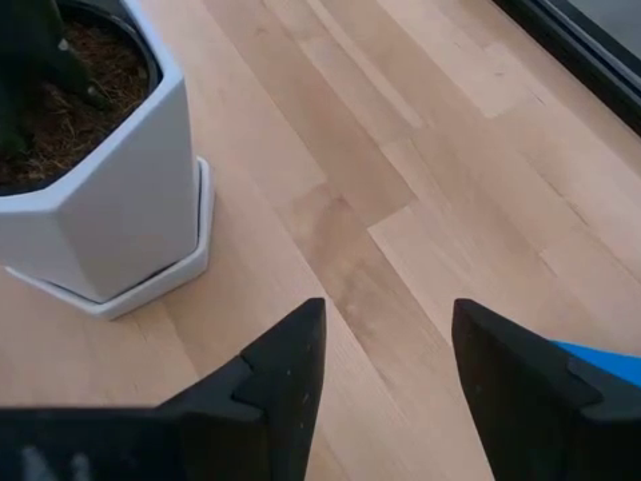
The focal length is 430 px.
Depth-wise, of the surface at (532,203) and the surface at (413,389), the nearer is the surface at (413,389).
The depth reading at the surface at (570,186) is 32 centimetres.
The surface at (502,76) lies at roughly 36 centimetres from the camera.
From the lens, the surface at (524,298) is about 28 centimetres away.
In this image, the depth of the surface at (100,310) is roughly 27 centimetres.
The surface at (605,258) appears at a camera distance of 29 centimetres.
